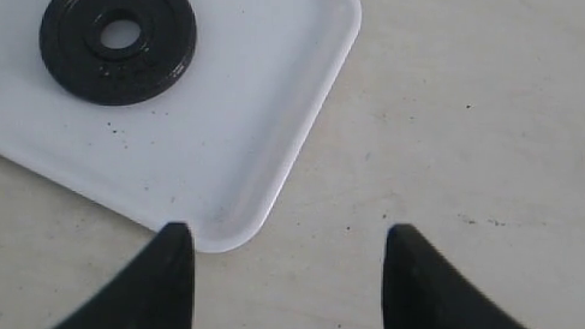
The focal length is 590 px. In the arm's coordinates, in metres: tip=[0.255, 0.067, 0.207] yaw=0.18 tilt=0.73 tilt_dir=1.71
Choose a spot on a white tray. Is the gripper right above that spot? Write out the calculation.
White tray: at (202, 155)
Where the gripper would land: (277, 310)
Offset right in the picture ≈ -0.046 m
Offset up in the picture ≈ 0.085 m
Picture right, in the arm's axes = (cos(yaw), sin(yaw)) = (cos(0.18), sin(0.18)) = (0.984, 0.179)
Picture up, in the arm's axes = (-sin(yaw), cos(yaw)) = (-0.179, 0.984)
Move = offset right × picture right + offset up × picture up = -0.046 × (0.984, 0.179) + 0.085 × (-0.179, 0.984) = (-0.060, 0.075) m
New position = tip + move = (0.255, 0.067) + (-0.060, 0.075) = (0.195, 0.142) m
Distance to move = √((-0.060)² + 0.075²) = 0.096 m
Lined up (within 0.02 m)? 0.096 ≥ 0.02, so no
